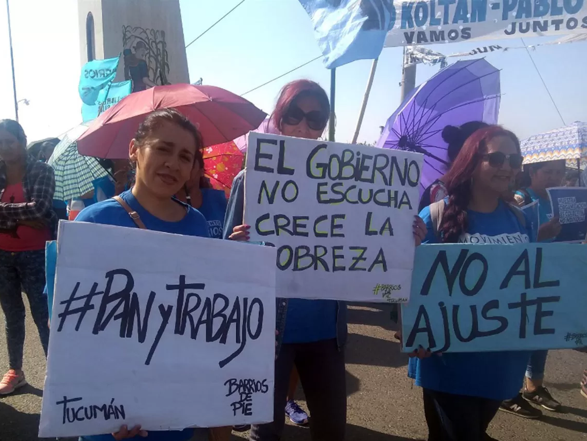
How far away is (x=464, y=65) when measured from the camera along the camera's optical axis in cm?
340

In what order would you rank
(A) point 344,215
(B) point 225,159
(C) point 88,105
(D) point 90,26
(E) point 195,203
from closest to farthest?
(A) point 344,215 < (E) point 195,203 < (B) point 225,159 < (C) point 88,105 < (D) point 90,26

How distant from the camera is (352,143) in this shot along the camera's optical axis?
1.93 meters

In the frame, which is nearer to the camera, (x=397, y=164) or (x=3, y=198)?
(x=397, y=164)

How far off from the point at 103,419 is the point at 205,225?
2.49 feet

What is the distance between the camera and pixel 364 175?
1964 mm

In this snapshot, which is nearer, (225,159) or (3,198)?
(3,198)

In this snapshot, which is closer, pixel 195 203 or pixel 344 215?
pixel 344 215

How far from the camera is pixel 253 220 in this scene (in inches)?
71.1

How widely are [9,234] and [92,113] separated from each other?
2.29 metres

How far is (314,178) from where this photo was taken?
6.25 feet

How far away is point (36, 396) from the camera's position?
11.3 ft

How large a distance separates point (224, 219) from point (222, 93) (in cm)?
131

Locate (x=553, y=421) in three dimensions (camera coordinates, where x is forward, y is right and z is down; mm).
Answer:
(3306, 1898, 1463)

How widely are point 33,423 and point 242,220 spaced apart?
7.74ft

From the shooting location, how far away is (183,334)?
150 cm

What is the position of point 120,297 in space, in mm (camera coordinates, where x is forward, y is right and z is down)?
(1419, -528, 236)

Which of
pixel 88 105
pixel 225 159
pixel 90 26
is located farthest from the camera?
pixel 90 26

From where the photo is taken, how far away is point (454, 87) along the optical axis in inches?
132

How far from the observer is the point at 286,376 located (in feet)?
6.76

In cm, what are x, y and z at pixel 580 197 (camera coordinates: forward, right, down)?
(319, 203, -16)

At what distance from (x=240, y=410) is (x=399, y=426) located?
6.64 feet

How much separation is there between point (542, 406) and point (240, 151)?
335 centimetres
